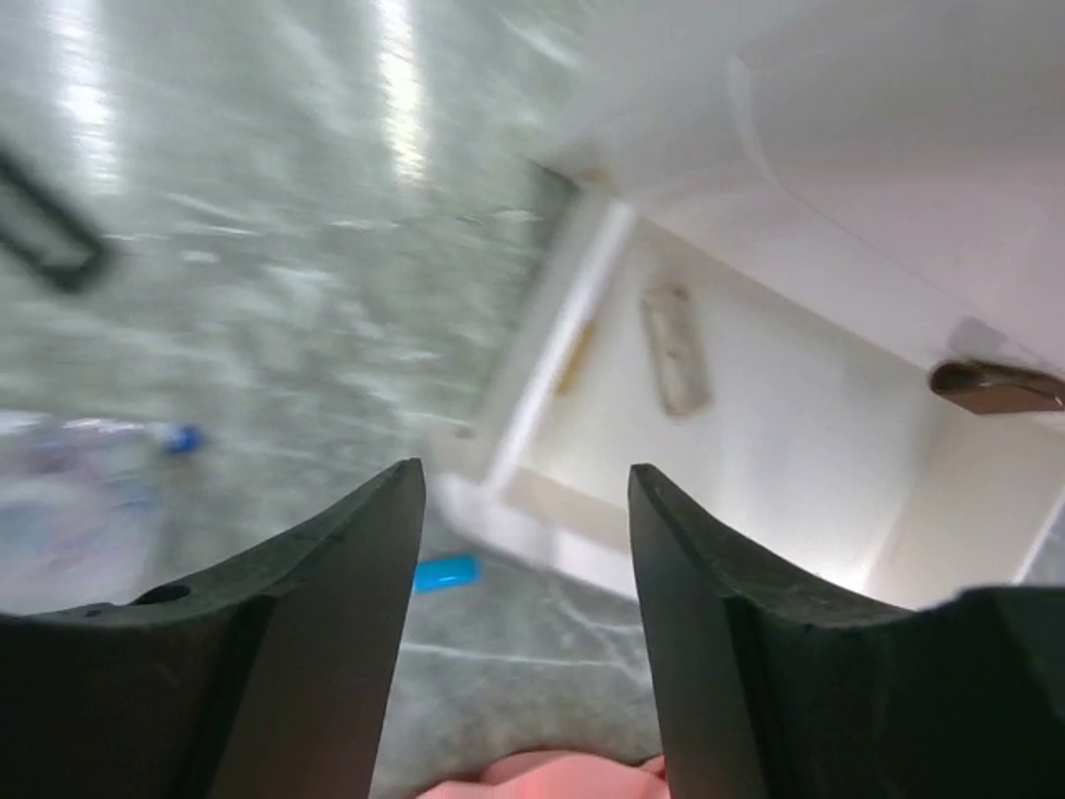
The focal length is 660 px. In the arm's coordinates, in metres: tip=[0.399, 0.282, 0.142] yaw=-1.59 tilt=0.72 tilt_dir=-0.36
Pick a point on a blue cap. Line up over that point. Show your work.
Blue cap: at (450, 573)
Where the gripper would land: (444, 379)
Gap right in the picture: about 0.000 m
Gap up in the picture: about -0.084 m
Picture right, in the arm's axes = (cos(yaw), sin(yaw)) = (cos(-1.59), sin(-1.59)) = (-0.019, -1.000)
Picture up, in the arm's axes = (-sin(yaw), cos(yaw)) = (1.000, -0.019)
Move = gap right * picture right + gap up * picture up = 0.000 * (-0.019, -1.000) + (-0.084) * (1.000, -0.019) = (-0.084, 0.002) m
New position = tip + move = (0.399, 0.282) + (-0.084, 0.002) = (0.315, 0.284) m
Length of the move = sqrt((-0.084)^2 + 0.002^2) = 0.084 m
Lined up before the move (within 0.02 m)? 0.084 >= 0.02, so no
